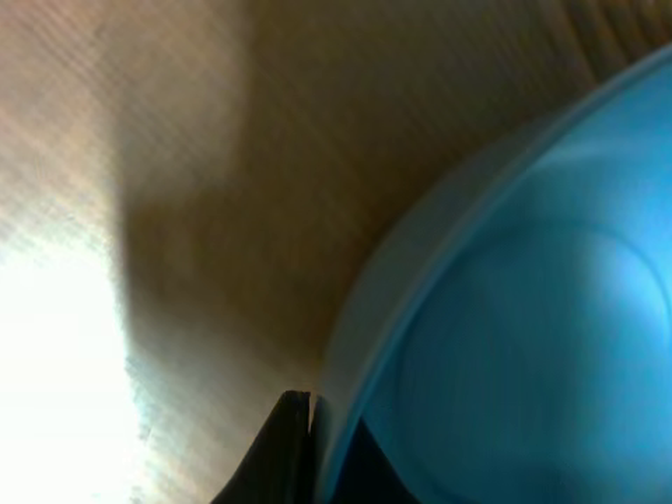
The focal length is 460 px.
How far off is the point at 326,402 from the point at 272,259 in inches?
1.94

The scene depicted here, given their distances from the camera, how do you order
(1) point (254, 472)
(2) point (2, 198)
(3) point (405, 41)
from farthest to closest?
(3) point (405, 41) > (2) point (2, 198) > (1) point (254, 472)

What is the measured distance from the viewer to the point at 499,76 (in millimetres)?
138

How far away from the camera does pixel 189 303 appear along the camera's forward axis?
0.391 feet

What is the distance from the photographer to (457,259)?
0.12 meters

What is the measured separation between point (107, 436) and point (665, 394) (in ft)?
0.56

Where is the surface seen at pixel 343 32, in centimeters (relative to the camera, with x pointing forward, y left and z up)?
(11.9, -0.2, 5.8)

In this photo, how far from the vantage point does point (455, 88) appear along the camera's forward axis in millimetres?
134

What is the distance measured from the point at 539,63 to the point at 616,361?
9.6 cm

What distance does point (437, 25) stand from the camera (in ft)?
0.42

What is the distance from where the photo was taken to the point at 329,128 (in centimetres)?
12.3

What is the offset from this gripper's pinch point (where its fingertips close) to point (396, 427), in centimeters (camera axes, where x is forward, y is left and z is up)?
(3.5, -2.5, -1.6)

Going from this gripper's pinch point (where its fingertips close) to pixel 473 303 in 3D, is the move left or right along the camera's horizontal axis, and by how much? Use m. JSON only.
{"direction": "right", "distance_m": 0.046}

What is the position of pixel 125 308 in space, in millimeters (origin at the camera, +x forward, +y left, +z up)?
(113, 54, -15)

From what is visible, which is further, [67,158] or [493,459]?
[493,459]

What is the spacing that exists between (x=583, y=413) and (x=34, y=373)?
160mm

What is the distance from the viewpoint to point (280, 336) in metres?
0.13

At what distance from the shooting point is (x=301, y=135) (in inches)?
4.75

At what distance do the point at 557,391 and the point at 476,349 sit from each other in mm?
33

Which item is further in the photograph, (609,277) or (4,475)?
(609,277)

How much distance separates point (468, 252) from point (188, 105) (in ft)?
0.27

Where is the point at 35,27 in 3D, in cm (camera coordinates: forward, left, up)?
(9.6, 6.7, 5.0)

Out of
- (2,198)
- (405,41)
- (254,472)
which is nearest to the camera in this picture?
(254,472)

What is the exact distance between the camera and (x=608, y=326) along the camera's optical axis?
14.5 cm

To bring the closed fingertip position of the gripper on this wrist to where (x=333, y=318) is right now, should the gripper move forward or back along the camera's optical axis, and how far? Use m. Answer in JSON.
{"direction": "forward", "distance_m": 0.038}

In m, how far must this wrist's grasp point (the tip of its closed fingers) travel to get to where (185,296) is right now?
0.05
